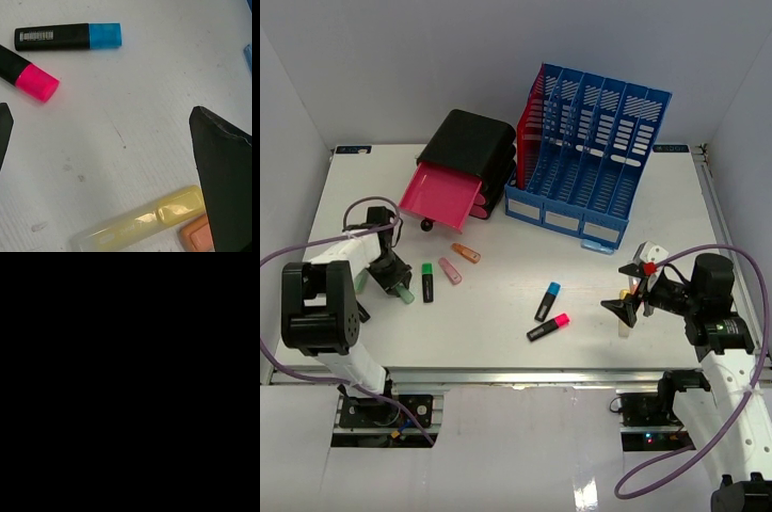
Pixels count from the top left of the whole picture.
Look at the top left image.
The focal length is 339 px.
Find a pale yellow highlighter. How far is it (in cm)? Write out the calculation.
Pixel: (140, 222)
Endpoints: (131, 210), (143, 238)
Apparent span = √((143 − 131)² + (238 − 210)²) = 30 px
Physical span ≈ 2.4 cm
Depth = focal length × physical span / apparent span = 339 × 2.4 / 30 = 27.1 cm
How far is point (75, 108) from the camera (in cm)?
32.1
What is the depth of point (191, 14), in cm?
37.2
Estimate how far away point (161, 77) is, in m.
0.341
